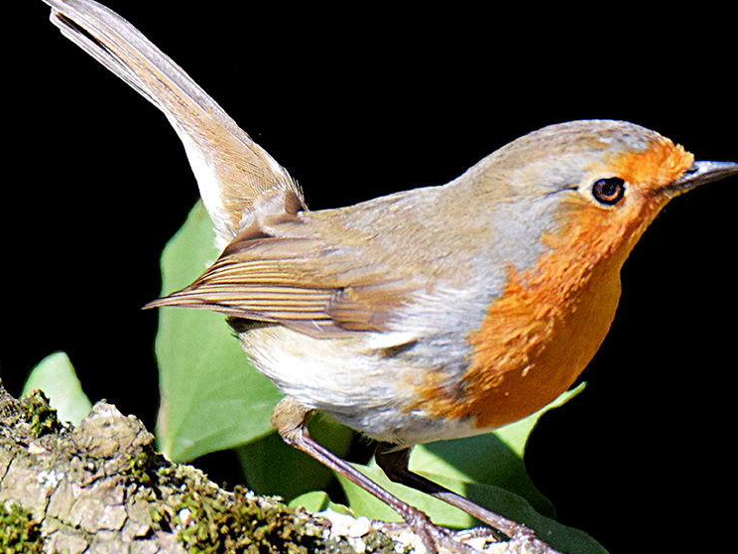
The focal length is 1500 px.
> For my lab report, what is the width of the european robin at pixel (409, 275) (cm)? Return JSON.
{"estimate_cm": 5.9}
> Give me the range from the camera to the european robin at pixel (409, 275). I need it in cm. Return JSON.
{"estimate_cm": 25.1}
